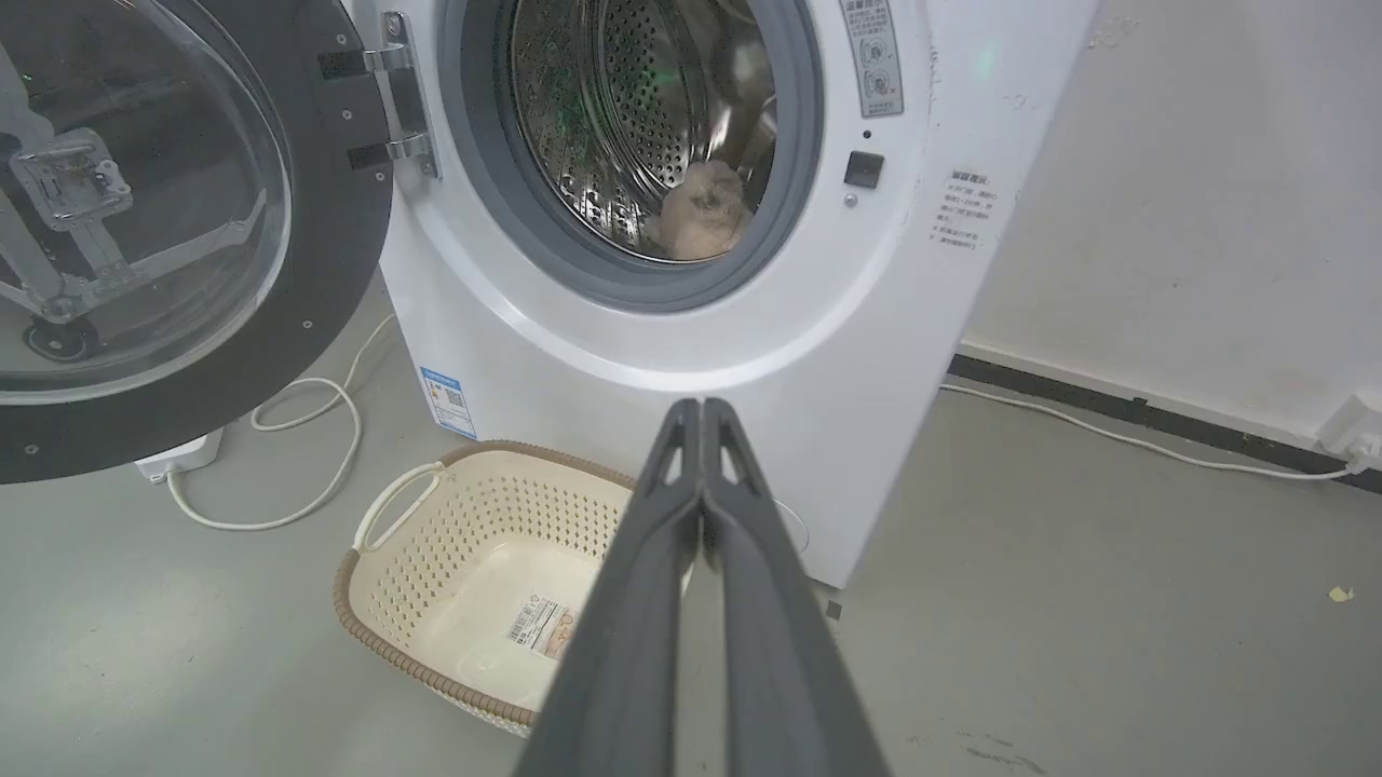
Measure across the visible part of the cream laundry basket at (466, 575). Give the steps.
Actual span: about 25.0 cm
Opposite edges: (421, 681), (522, 445)
Apparent span = sqrt((522 - 421)^2 + (681 - 445)^2) = 257 px
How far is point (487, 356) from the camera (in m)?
0.633
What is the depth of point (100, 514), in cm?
67.5
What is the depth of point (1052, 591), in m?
0.647
